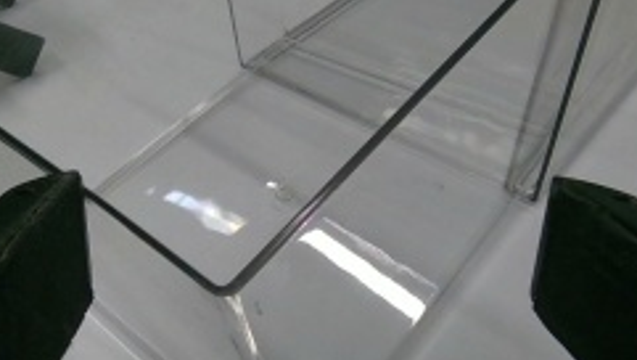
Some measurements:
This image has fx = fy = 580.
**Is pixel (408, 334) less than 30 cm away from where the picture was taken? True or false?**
true

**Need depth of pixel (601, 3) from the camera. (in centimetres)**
About 15.9 cm from the camera.

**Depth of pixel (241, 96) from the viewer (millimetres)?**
274 mm.

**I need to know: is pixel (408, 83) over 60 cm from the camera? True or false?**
false

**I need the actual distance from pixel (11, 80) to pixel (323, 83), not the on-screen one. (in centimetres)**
Roughly 13.7 cm in a straight line.

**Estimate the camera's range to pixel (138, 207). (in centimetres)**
It's roughly 22.8 cm from the lens.

